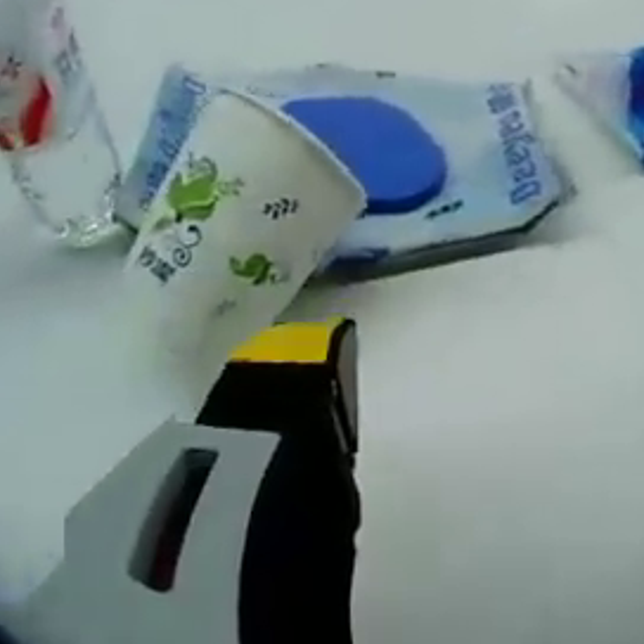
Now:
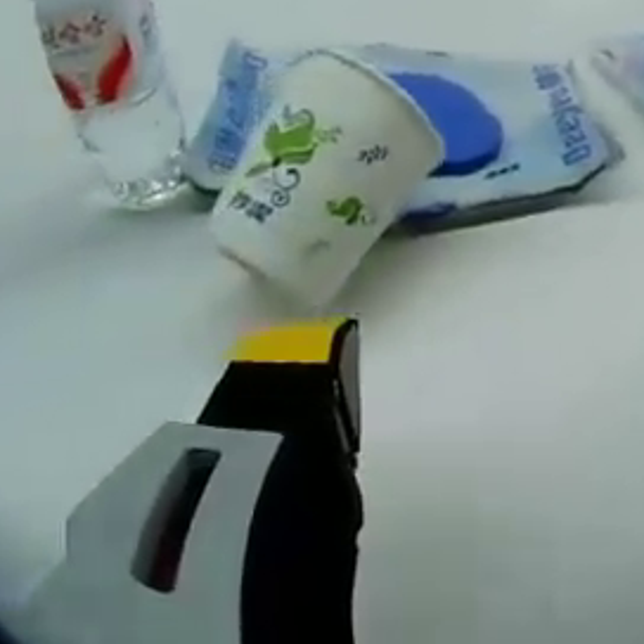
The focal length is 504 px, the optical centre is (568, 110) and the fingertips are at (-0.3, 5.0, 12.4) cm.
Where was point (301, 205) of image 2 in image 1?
[203, 264]
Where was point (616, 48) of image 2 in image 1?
[580, 63]
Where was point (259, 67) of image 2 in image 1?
[198, 92]
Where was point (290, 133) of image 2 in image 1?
[192, 185]
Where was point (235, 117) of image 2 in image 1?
[168, 149]
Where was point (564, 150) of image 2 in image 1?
[512, 186]
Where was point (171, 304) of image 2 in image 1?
[112, 344]
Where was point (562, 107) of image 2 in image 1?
[512, 136]
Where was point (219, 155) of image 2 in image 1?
[149, 192]
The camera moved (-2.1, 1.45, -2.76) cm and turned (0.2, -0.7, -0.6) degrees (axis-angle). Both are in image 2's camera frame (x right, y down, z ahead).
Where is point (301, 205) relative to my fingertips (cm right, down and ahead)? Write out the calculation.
In image 1: (203, 264)
Lens distortion: too large to triangulate
Estimated depth ≈ 14.5 cm
Right of the camera ≈ -8.7 cm
Down from the camera ≈ 3.1 cm
Offset = (right, down, depth) - fingertips = (-8.7, 3.1, 14.5) - (-0.3, 5.0, 12.4) = (-8.4, -1.9, 2.1) cm
Would closing now pinch that exact spot? no
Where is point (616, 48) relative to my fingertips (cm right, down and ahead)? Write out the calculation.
In image 1: (580, 63)
Lens distortion: small
Corrected for the turn = (580, 63) rotated by (-0.2, 0.7, 0.6) degrees = (587, 65)
Disparity in x = 587 - 616 = -29 px
Pixels from centre = 587 - 568 = 19 px
Depth = (focal length × move right - pixels from centre × move ahead) / disparity = (504 × (-2.1) - 19 × (-2.76)) / (-29) = (-1058.4 - (-52.44)) / (-29) = -1005.96 / (-29) = 34.7 cm
Right of the camera = (x - centre x) × depth / focal length = (616 - 568) × 34.7 / 504 = 3.3 cm
Down from the camera = (y - centre y) × depth / focal length = (48 - 110) × 34.7 / 504 = -4.3 cm
Offset = (right, down, depth) - fingertips = (3.3, -4.3, 34.7) - (-0.3, 5.0, 12.4) = (3.6, -9.3, 22.3) cm
Would closing now pinch that exact spot? no
